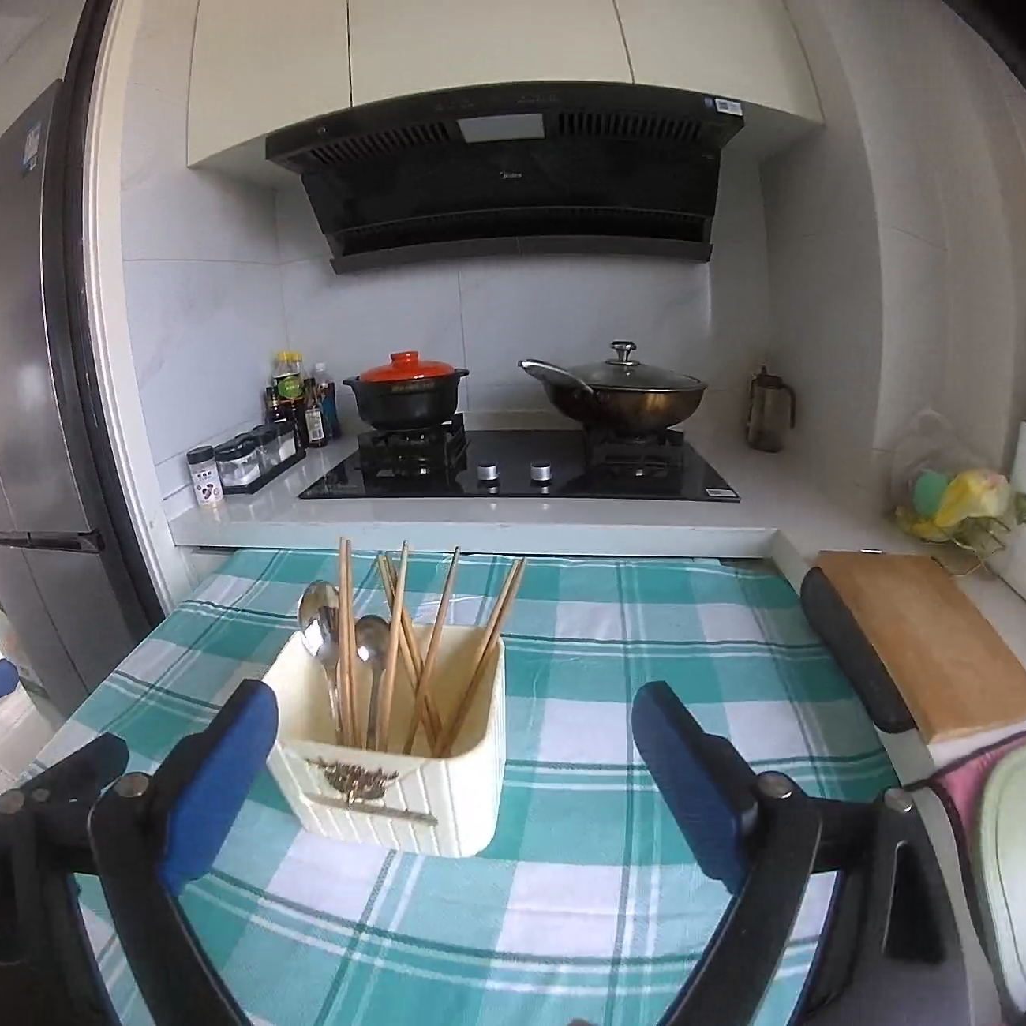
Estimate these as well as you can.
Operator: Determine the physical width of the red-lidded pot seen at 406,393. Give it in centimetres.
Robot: 20.0 centimetres
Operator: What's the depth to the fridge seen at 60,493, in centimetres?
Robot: 77.1 centimetres
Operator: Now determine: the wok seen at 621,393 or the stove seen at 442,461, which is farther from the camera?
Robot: the stove
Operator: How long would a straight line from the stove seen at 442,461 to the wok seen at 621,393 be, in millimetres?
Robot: 354 millimetres
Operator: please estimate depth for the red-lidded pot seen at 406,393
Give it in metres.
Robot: 0.862 metres
